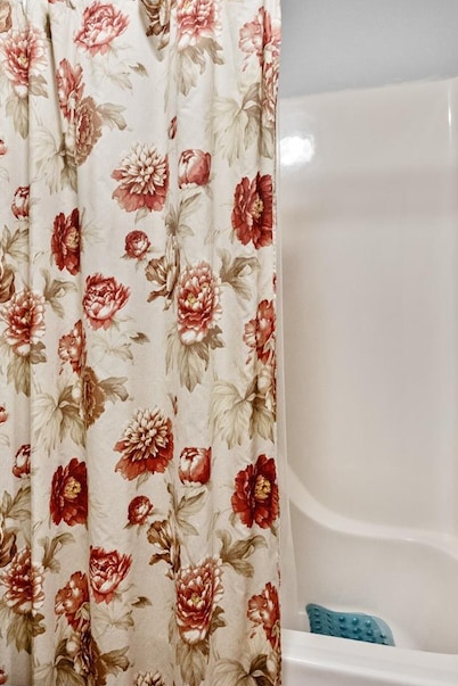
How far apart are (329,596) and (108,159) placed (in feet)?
5.29

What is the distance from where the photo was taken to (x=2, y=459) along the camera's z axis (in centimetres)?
127

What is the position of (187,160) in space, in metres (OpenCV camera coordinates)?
(-0.10, -0.41, 1.18)

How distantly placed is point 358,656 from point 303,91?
5.96ft

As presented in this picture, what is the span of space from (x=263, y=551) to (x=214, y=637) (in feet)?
0.80

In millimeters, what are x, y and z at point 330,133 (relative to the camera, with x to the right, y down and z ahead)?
(359, -754, 1941)

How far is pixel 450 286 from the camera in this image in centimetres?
190

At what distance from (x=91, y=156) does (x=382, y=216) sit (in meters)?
1.11

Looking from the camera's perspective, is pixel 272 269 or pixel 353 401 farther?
pixel 353 401

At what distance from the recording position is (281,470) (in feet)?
4.12

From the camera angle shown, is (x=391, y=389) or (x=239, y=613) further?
(x=391, y=389)

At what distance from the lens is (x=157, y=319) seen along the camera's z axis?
125 cm

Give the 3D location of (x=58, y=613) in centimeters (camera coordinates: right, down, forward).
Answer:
(-43, 69, 130)

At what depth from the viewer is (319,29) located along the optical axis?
6.38ft

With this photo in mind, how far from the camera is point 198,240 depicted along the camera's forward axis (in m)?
1.18

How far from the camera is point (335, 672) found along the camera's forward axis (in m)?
1.20

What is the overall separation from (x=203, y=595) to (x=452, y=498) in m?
1.11

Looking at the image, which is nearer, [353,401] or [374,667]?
[374,667]

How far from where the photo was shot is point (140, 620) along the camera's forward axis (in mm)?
1291

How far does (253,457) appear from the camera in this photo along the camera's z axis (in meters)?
1.21

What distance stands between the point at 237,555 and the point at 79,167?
99 cm
